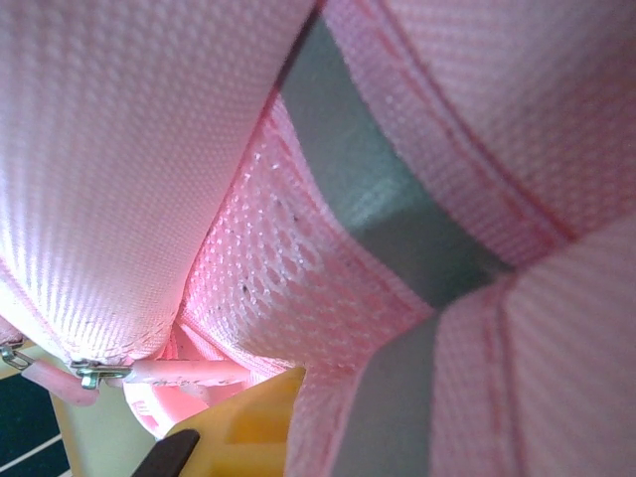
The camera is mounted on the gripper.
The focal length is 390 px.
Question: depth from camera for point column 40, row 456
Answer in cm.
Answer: Approx. 54.4 cm

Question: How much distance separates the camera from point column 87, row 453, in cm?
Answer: Approx. 57.0 cm

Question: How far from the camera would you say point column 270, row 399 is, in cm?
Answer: Approx. 7.3 cm

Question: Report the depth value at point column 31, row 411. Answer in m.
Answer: Approx. 0.551 m

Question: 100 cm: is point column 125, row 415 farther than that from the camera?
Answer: No

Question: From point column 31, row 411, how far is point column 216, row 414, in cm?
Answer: Approx. 65.5 cm

